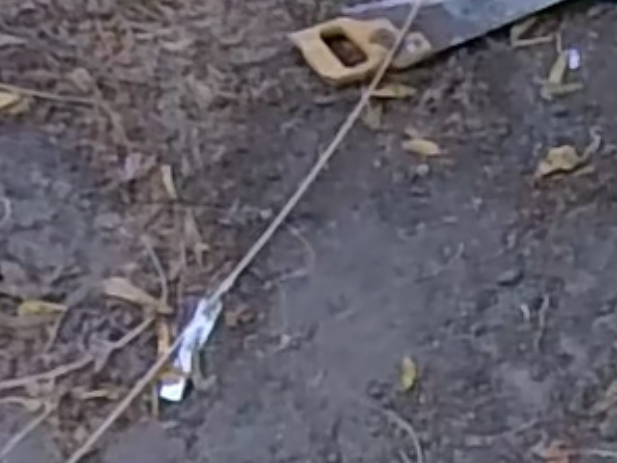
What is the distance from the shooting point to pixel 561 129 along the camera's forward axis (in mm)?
1334

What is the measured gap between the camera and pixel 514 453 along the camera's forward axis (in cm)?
108.0

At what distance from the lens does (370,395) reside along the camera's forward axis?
3.773 feet

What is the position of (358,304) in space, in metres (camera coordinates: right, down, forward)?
(0.052, 0.073, 1.225)

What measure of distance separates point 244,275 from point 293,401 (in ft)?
0.56

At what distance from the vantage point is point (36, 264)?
1332 millimetres

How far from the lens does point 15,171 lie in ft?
4.65

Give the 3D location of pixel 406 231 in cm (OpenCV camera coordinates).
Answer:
(10.5, 0.0, 128.4)

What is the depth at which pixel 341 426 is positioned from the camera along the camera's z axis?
113.6 cm

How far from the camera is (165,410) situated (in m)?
1.19

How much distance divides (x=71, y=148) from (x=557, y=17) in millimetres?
582

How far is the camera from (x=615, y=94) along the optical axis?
1352mm

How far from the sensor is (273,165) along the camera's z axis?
1368 mm

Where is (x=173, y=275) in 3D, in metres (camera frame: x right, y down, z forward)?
(-0.133, 0.045, 1.294)
